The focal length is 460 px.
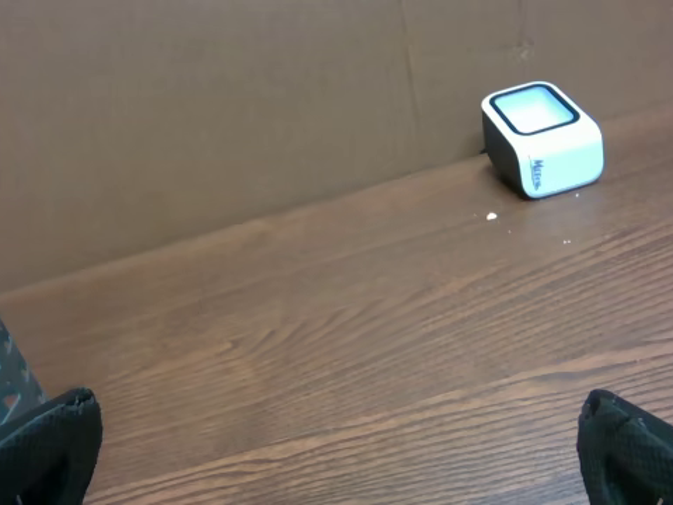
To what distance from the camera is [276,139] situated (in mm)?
587

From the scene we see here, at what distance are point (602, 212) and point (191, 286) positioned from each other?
1.401 feet

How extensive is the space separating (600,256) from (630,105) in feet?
1.190

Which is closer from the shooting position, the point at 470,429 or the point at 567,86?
the point at 470,429

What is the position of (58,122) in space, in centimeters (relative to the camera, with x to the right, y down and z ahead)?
(-33.9, -15.8, 54.9)

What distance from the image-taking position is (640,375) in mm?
273

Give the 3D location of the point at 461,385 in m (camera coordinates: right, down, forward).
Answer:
(0.083, 0.088, 0.302)

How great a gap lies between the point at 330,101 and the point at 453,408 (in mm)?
413

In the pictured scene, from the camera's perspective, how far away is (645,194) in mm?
439

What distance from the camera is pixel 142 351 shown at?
0.424m

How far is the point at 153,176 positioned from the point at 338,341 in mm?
369

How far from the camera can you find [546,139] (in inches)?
18.06

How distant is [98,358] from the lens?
0.433 m

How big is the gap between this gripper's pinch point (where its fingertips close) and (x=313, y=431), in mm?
221

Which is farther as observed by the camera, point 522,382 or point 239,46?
point 239,46

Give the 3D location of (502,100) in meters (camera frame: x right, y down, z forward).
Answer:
(0.187, -0.171, 0.512)

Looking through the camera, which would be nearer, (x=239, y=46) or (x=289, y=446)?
(x=289, y=446)

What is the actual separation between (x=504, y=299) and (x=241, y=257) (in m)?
0.301

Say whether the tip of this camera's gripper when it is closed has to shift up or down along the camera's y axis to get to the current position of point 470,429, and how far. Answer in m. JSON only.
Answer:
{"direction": "down", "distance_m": 0.072}

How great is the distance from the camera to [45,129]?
1.808 feet

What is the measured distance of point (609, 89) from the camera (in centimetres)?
60.2

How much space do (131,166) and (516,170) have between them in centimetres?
46.6

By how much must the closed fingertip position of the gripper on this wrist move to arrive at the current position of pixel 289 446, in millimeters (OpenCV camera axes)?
(-29, 92, 199)

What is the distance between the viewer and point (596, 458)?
7.6 centimetres

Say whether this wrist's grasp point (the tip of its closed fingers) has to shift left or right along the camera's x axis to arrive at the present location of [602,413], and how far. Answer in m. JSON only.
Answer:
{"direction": "right", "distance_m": 0.045}

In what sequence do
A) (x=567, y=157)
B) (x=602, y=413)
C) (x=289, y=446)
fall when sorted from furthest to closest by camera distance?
(x=567, y=157) > (x=289, y=446) > (x=602, y=413)

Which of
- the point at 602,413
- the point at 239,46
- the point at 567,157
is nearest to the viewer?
the point at 602,413
